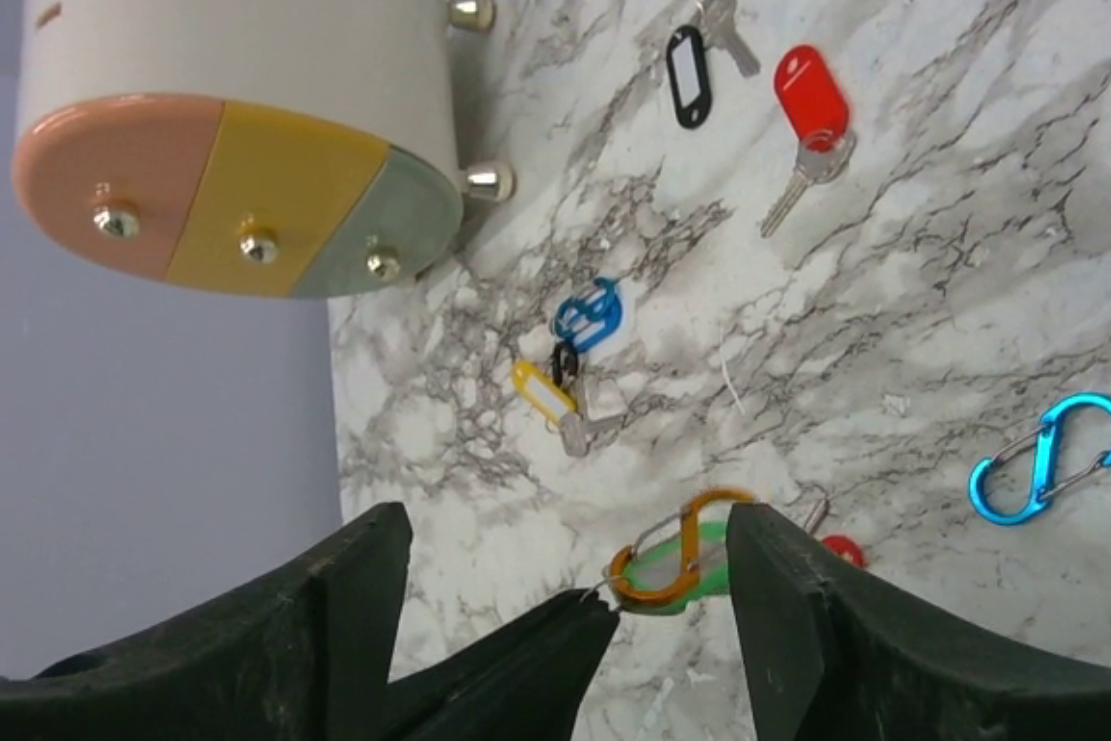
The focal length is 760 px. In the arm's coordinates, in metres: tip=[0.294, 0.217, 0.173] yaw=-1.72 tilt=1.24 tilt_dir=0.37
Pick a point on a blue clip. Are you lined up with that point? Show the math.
Blue clip: pixel (1046, 439)
Where the gripper would land if lowered straight down: (977, 501)
Error right in the picture ≈ 0.023 m
Error up in the picture ≈ 0.018 m
Picture right, in the arm's axes = (cos(yaw), sin(yaw)) = (cos(-1.72), sin(-1.72)) = (-0.149, -0.989)
Picture up, in the arm's axes = (-sin(yaw), cos(yaw)) = (0.989, -0.149)
Move = error right * picture right + error up * picture up = 0.023 * (-0.149, -0.989) + 0.018 * (0.989, -0.149) = (0.014, -0.025) m
Goal = tip + move = (0.294, 0.217) + (0.014, -0.025) = (0.308, 0.192) m
Distance to move = sqrt(0.014^2 + (-0.025)^2) = 0.029 m
Lined up (within 0.02 m)? 0.029 >= 0.02, so no
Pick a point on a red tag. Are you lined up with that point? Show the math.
Red tag: pixel (815, 104)
Where the gripper would land if lowered straight down: (977, 501)
Error right in the picture ≈ -0.053 m
Error up in the picture ≈ 0.152 m
Picture right, in the arm's axes = (cos(yaw), sin(yaw)) = (cos(-1.72), sin(-1.72)) = (-0.149, -0.989)
Picture up, in the arm's axes = (-sin(yaw), cos(yaw)) = (0.989, -0.149)
Move = error right * picture right + error up * picture up = -0.053 * (-0.149, -0.989) + 0.152 * (0.989, -0.149) = (0.158, 0.030) m
Goal = tip + move = (0.294, 0.217) + (0.158, 0.030) = (0.452, 0.247) m
Distance to move = sqrt(0.158^2 + 0.030^2) = 0.161 m
Lined up (within 0.02 m)? 0.161 >= 0.02, so no
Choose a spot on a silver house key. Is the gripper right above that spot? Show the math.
Silver house key: pixel (717, 8)
Where the gripper would land if lowered straight down: (977, 501)
Error right in the picture ≈ -0.104 m
Error up in the picture ≈ 0.219 m
Picture right, in the arm's axes = (cos(yaw), sin(yaw)) = (cos(-1.72), sin(-1.72)) = (-0.149, -0.989)
Picture up, in the arm's axes = (-sin(yaw), cos(yaw)) = (0.989, -0.149)
Move = error right * picture right + error up * picture up = -0.104 * (-0.149, -0.989) + 0.219 * (0.989, -0.149) = (0.232, 0.070) m
Goal = tip + move = (0.294, 0.217) + (0.232, 0.070) = (0.526, 0.287) m
Distance to move = sqrt(0.232^2 + 0.070^2) = 0.242 m
Lined up (within 0.02 m)? 0.242 >= 0.02, so no
